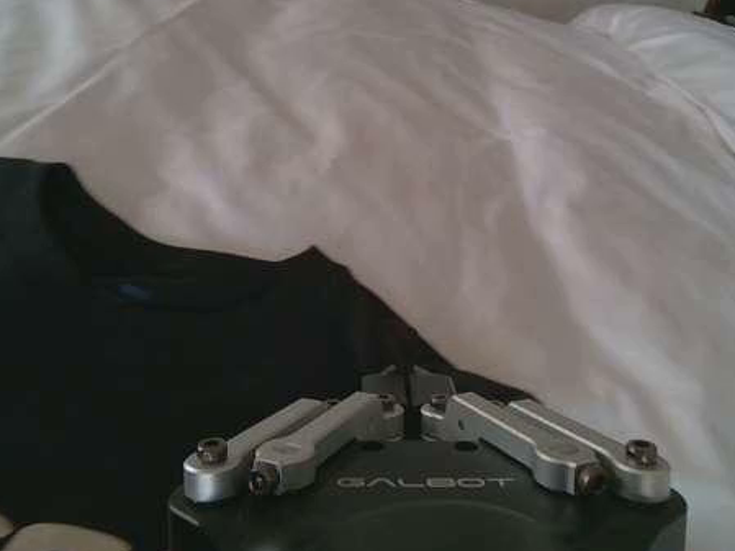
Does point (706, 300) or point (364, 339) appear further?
point (706, 300)

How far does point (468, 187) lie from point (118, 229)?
27.7 cm

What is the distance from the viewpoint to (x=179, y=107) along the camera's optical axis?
0.534 m

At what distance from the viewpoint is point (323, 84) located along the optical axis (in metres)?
0.647

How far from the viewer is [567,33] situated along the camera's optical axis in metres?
1.215

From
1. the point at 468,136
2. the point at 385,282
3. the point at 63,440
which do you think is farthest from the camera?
the point at 468,136

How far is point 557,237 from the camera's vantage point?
0.485 m

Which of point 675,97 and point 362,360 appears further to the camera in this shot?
point 675,97

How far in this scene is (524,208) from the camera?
1.696ft

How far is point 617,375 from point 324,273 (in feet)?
0.594

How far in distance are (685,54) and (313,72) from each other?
65.4cm

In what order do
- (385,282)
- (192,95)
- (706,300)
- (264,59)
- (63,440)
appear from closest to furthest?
(63,440), (385,282), (706,300), (192,95), (264,59)

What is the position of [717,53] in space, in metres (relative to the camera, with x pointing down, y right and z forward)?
(-0.334, 0.526, 0.935)

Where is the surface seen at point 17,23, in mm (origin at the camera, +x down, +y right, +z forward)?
(-257, -357, 637)

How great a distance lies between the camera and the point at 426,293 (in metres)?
0.402

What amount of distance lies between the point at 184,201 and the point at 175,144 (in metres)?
0.083

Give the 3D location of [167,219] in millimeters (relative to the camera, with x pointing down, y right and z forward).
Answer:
(-35, -125, 402)

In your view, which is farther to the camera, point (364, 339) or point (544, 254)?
point (544, 254)

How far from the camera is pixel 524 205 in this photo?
1.714ft

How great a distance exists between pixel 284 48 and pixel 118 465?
0.576 metres

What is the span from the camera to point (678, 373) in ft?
1.247

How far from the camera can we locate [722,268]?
489mm

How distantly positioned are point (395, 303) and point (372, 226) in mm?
74
